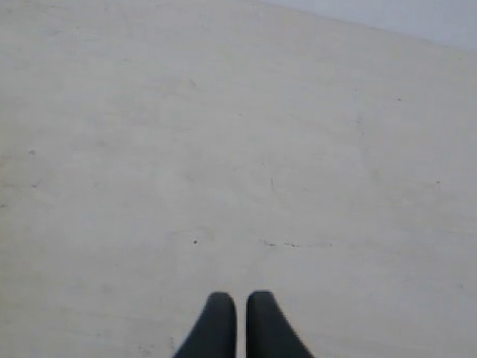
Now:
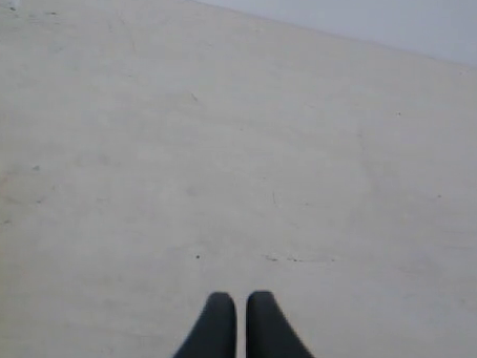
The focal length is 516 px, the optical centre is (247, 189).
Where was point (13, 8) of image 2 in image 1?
out of view
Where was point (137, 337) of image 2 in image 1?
[133, 321]
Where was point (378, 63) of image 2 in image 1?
[378, 49]
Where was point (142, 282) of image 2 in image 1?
[139, 267]
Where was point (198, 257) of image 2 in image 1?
[195, 242]
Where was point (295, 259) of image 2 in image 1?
[293, 245]
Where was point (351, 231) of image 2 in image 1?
[349, 217]
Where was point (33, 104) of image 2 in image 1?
[28, 88]
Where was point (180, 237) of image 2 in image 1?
[177, 222]
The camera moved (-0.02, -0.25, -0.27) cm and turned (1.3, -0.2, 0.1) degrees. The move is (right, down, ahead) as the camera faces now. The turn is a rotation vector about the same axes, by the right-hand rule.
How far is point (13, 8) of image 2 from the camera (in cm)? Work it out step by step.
Match in image 1: out of view, so can't triangulate
Depth by eye ≈ 51.7 cm
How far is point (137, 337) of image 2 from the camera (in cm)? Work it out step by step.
Match in image 1: (133, 321)
Lens distortion: small
Without the rotation = (133, 321) rotated by (-1.3, 0.2, -0.1) degrees = (134, 334)
Disparity in x = 134 - 137 = -3 px, too small to triangulate
Depth by eye ≈ 28.7 cm
